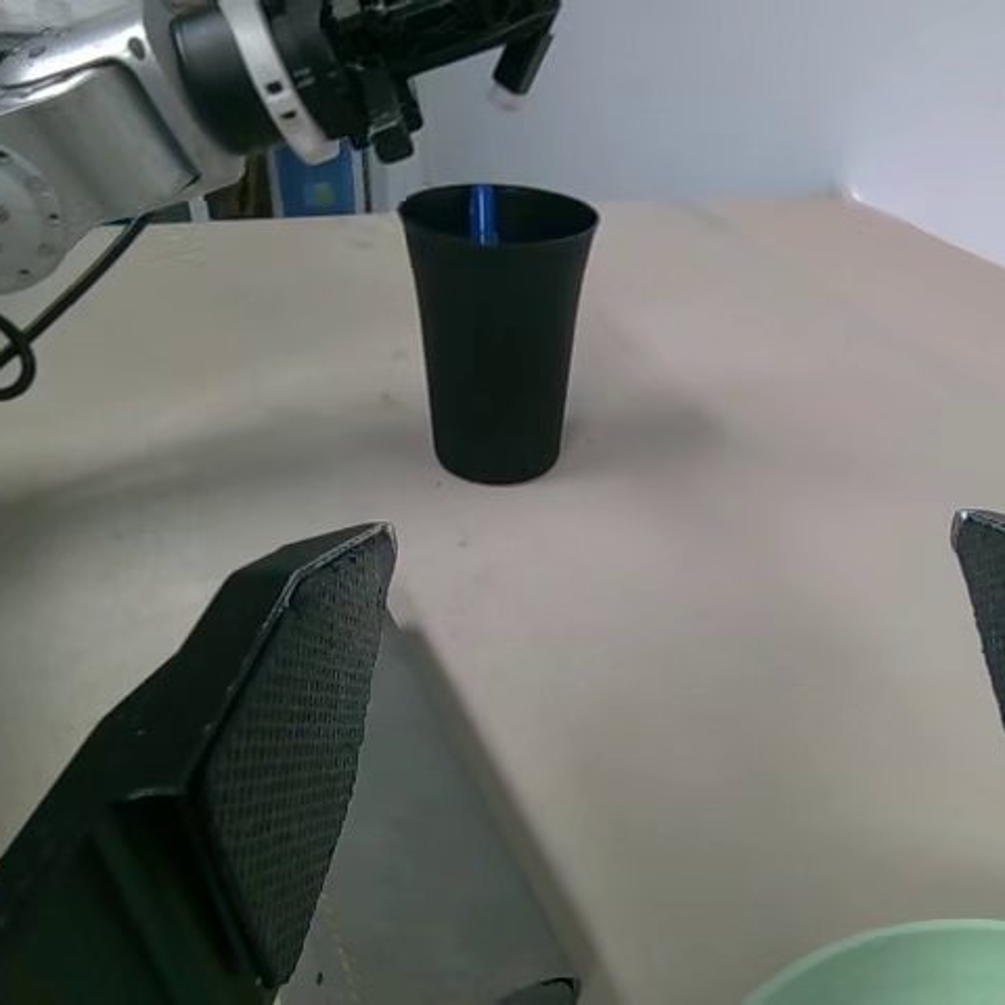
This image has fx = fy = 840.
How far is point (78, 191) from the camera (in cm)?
27.3
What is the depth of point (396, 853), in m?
0.22
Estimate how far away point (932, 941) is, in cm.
19.2
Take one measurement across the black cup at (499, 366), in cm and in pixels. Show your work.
Physical span ≈ 12.9 cm
Endpoints: (499, 187), (499, 482)
Apparent span = 482 − 187 = 295 px
